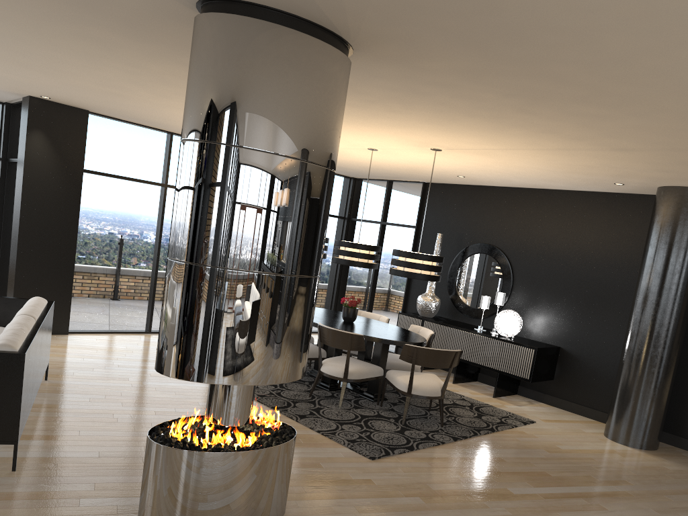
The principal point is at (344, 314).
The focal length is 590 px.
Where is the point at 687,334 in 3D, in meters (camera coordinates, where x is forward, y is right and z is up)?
(6.51, 3.77, -0.22)

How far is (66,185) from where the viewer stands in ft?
23.1

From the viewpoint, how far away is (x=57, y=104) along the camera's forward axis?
6809 mm

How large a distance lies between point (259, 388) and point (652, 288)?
13.8 ft

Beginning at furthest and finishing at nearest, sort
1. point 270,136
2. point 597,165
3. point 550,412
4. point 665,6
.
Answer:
point 550,412 > point 597,165 > point 270,136 > point 665,6

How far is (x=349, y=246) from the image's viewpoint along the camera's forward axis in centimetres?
655

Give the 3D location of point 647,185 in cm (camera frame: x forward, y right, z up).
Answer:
(625, 320, 136)

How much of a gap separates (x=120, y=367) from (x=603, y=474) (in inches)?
192

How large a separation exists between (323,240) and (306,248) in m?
0.19

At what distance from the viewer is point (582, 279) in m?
7.36

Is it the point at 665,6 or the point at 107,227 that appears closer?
the point at 665,6

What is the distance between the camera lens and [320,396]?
249 inches

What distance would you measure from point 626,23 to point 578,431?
5.08 metres

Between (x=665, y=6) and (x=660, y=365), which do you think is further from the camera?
(x=660, y=365)

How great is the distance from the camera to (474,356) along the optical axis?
25.5 feet

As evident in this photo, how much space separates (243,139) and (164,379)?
12.7 ft

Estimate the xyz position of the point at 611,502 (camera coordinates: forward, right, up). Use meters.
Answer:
(4.66, 2.10, -1.47)

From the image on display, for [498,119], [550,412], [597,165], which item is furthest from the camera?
[550,412]

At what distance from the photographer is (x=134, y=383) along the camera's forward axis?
584cm

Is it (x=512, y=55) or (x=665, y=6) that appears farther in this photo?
(x=512, y=55)

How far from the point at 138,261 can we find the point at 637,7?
6918 mm

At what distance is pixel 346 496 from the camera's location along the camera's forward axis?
4.03 metres

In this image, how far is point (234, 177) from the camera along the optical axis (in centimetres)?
288
